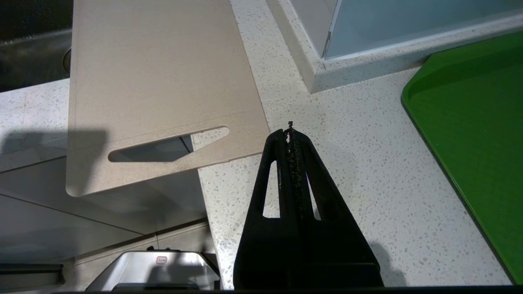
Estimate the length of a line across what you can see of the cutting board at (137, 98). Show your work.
Physical span ≈ 24.0 cm
Opposite edges: (70, 98), (258, 98)
Span in pixels = 258 − 70 = 188 px
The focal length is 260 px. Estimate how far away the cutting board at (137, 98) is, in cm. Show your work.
Distance = focal length × physical span / span in pixels = 260 × 24.0 / 188 = 33.2 cm
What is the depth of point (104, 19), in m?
0.369
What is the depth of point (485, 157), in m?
0.311
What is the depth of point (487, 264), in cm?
26.0
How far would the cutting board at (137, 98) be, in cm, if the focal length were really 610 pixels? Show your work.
Distance = focal length × physical span / span in pixels = 610 × 24.0 / 188 = 77.9 cm
